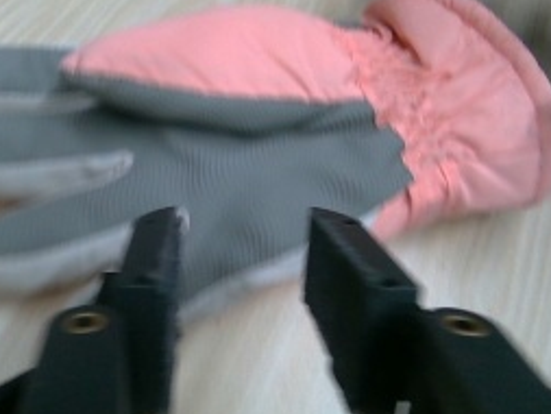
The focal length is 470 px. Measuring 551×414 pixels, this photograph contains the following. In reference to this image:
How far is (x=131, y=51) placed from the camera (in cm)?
14.2

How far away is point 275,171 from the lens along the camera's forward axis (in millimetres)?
155

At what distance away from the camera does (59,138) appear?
146mm

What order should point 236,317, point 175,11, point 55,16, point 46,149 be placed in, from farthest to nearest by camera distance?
1. point 175,11
2. point 55,16
3. point 236,317
4. point 46,149

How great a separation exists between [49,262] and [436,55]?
150 mm

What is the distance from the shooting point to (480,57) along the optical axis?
181mm

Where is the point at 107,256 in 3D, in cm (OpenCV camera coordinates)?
(-5.2, 1.5, 14.0)

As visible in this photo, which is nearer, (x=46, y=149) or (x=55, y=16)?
(x=46, y=149)

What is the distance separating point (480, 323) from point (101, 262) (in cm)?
10.7

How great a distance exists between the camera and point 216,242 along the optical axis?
143mm

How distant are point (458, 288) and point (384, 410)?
0.410ft

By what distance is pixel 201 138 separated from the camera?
15.3 centimetres

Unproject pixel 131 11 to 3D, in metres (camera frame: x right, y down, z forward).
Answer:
(-0.066, -0.090, 0.211)

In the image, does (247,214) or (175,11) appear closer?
(247,214)

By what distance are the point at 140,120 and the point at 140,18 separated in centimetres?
8.4

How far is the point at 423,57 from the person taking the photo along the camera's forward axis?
179 mm

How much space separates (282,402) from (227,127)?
0.09m

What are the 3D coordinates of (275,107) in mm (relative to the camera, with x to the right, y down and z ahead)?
(-1, -32, 156)

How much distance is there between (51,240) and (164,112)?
0.05 meters

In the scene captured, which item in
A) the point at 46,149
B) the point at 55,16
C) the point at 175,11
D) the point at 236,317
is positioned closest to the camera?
the point at 46,149

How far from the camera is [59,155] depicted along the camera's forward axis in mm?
143

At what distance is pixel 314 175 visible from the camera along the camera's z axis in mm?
158

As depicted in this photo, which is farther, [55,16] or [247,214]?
[55,16]
